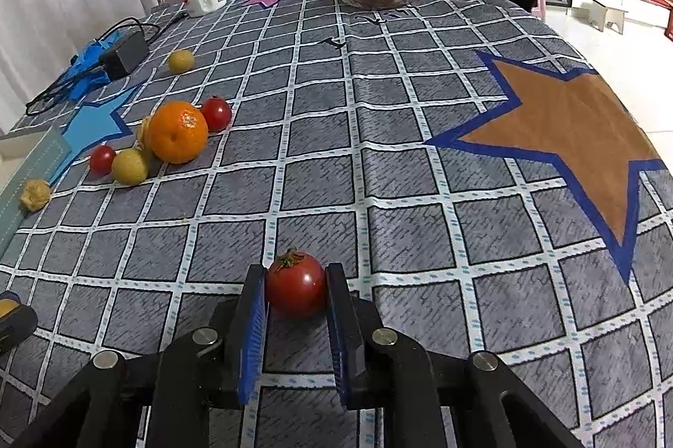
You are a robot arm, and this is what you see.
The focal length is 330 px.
Question: Which sits in front relative to the camera, the tomato located at (295, 282) or the yellow-green fruit located at (128, 165)?
A: the yellow-green fruit B: the tomato
Answer: B

Question: Any idea how wide the tomato located at (295, 282) is?
A: 1cm B: 2cm
Answer: B

Question: How far back from the lens is the orange located at (176, 131)?
A: 9cm B: 19cm C: 38cm
Answer: B

